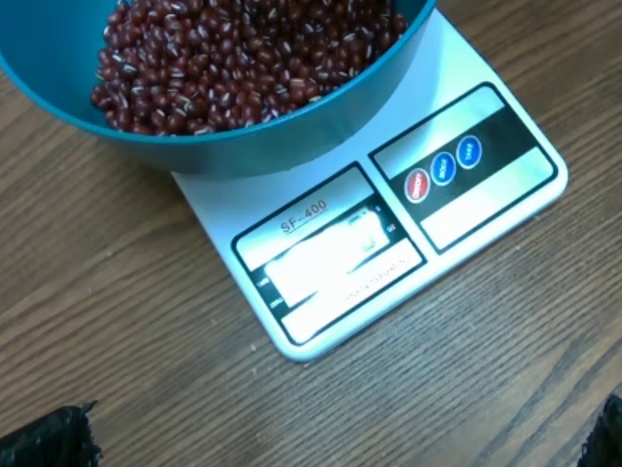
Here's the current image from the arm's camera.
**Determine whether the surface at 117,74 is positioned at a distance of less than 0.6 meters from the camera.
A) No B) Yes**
B) Yes

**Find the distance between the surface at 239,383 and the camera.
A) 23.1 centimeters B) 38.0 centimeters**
A) 23.1 centimeters

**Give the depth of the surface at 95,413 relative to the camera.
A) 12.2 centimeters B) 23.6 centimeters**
B) 23.6 centimeters

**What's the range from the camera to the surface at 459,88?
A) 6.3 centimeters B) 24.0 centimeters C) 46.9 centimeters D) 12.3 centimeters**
B) 24.0 centimeters

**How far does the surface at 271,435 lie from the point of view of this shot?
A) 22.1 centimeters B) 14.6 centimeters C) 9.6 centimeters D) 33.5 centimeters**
A) 22.1 centimeters

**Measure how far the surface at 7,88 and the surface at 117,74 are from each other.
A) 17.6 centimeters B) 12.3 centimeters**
B) 12.3 centimeters

